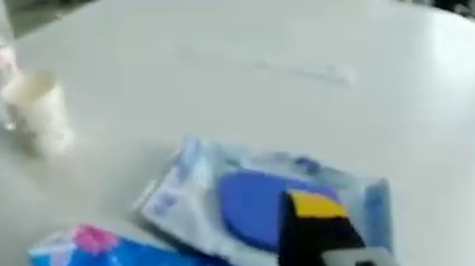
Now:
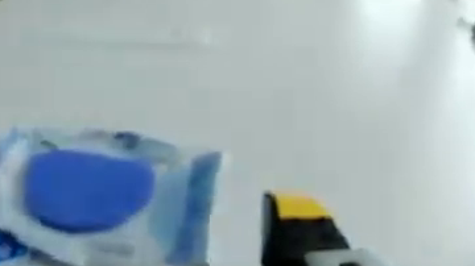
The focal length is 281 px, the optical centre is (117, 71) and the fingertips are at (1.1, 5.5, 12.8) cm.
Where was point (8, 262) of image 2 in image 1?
out of view
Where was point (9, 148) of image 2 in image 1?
[194, 164]
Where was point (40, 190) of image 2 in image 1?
[238, 210]
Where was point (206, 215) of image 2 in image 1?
[386, 237]
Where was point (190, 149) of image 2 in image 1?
[364, 179]
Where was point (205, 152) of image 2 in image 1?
[375, 181]
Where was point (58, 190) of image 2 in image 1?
[255, 210]
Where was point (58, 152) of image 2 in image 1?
[246, 172]
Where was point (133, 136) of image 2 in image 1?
[313, 162]
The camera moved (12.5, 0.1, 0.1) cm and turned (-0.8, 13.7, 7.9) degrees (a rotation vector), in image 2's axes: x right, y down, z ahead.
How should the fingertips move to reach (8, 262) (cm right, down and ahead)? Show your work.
Same point in image 1: out of view, so can't triangulate
Depth by eye ≈ 15.1 cm
Right of the camera ≈ -7.6 cm
Down from the camera ≈ 13.3 cm
From the fingertips = (right, down, depth) − fingertips = (-7.6, 13.3, 15.1) − (1.1, 5.5, 12.8) = (-8.7, 7.8, 2.3) cm
Between the fingers? no
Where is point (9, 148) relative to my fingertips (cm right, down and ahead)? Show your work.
Same point in image 1: (194, 164)
Lens distortion: too large to triangulate
Depth by eye ≈ 24.8 cm
Right of the camera ≈ -10.4 cm
Down from the camera ≈ 7.3 cm
From the fingertips = (right, down, depth) − fingertips = (-10.4, 7.3, 24.8) − (1.1, 5.5, 12.8) = (-11.5, 1.8, 12.0) cm
Between the fingers? no
